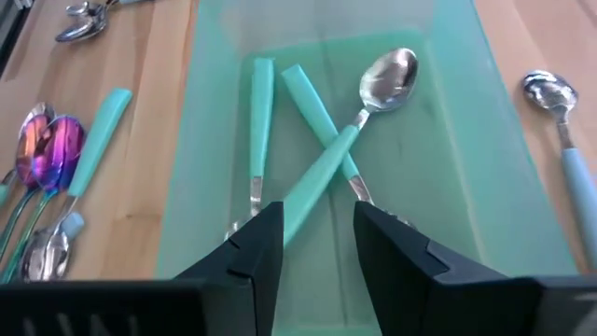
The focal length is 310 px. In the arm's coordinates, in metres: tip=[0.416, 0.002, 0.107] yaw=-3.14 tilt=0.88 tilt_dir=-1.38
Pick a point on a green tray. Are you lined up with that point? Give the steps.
Green tray: at (466, 177)
Going straight down, the gripper lands at: (347, 269)
Gap right in the image ≈ 0.085 m
Gap up in the image ≈ 0.057 m
Image right, in the arm's axes = (cos(yaw), sin(yaw)) = (cos(-3.14), sin(-3.14)) = (-1.000, -0.002)
Image up, in the arm's axes = (-sin(yaw), cos(yaw)) = (0.002, -1.000)
Move = gap right × image right + gap up × image up = 0.085 × (-1.000, -0.002) + 0.057 × (0.002, -1.000) = (-0.085, -0.057) m
New position = tip + move = (0.416, 0.002) + (-0.085, -0.057) = (0.331, -0.055) m
Distance to move = √((-0.085)² + (-0.057)²) = 0.102 m
Lined up (within 0.02 m)? 0.102 ≥ 0.02, so no
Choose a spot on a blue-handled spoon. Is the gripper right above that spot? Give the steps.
Blue-handled spoon: at (560, 132)
Going straight down, the gripper lands at: (347, 269)
Gap right in the image ≈ 0.151 m
Gap up in the image ≈ 0.085 m
Image right, in the arm's axes = (cos(yaw), sin(yaw)) = (cos(-3.14), sin(-3.14)) = (-1.000, -0.002)
Image up, in the arm's axes = (-sin(yaw), cos(yaw)) = (0.002, -1.000)
Move = gap right × image right + gap up × image up = 0.151 × (-1.000, -0.002) + 0.085 × (0.002, -1.000) = (-0.151, -0.085) m
New position = tip + move = (0.416, 0.002) + (-0.151, -0.085) = (0.265, -0.083) m
Distance to move = √((-0.151)² + (-0.085)²) = 0.173 m
Lined up (within 0.02 m)? 0.173 ≥ 0.02, so no
